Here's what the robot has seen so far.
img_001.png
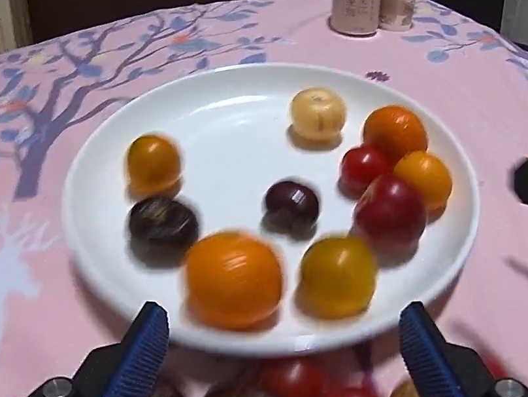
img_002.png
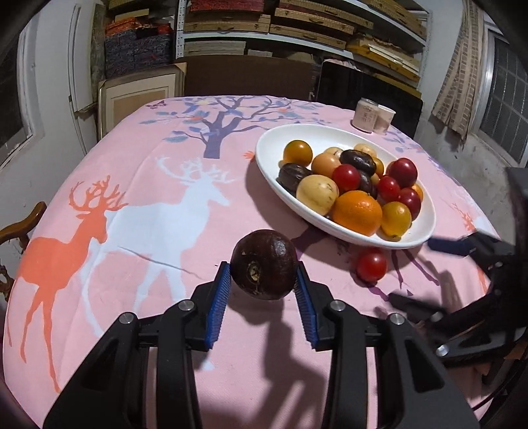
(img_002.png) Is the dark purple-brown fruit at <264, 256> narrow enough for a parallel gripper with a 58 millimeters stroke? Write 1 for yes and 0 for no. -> 1
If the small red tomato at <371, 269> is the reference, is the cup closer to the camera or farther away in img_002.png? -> farther
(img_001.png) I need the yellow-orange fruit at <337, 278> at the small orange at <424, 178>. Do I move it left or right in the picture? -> right
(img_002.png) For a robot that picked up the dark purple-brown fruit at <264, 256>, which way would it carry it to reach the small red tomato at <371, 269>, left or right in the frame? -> right
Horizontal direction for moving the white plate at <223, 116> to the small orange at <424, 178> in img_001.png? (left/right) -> right
